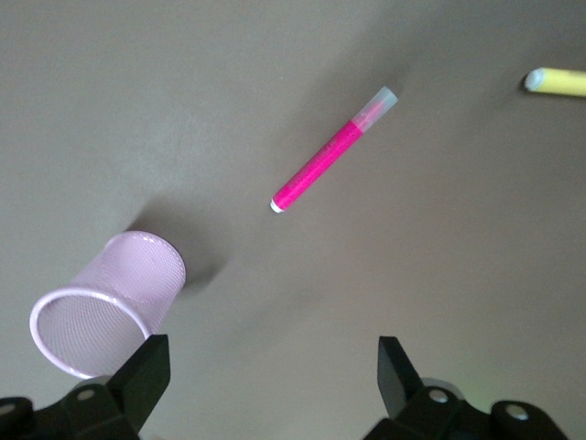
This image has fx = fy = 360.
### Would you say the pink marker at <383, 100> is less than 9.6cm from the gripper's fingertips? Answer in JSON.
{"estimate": false}

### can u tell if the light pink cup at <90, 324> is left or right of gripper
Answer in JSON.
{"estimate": "left"}

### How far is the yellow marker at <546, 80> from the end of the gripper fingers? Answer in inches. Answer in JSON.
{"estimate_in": 10.8}

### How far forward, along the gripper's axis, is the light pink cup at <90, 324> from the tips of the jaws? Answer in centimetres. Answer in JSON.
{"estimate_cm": 14.4}

